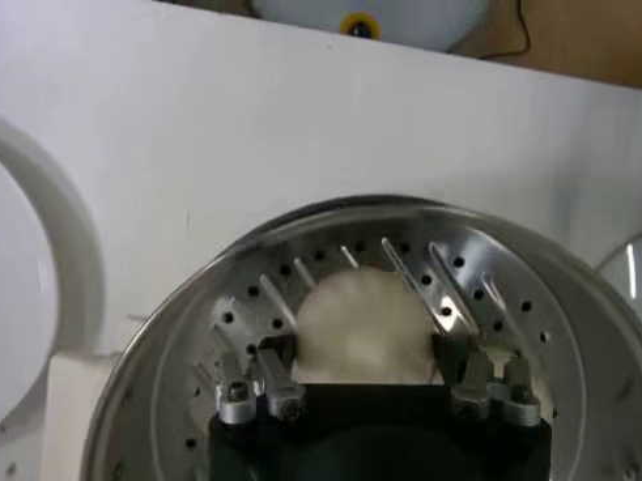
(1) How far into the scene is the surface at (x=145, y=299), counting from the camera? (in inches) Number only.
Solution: 16.3
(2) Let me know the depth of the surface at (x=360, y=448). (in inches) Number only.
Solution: 5.0
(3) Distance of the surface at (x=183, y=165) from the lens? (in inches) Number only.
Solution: 15.6
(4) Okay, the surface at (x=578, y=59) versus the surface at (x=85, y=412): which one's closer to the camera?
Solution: surface at (x=85, y=412)
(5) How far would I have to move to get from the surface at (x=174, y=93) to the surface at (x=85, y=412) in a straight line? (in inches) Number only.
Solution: 10.9
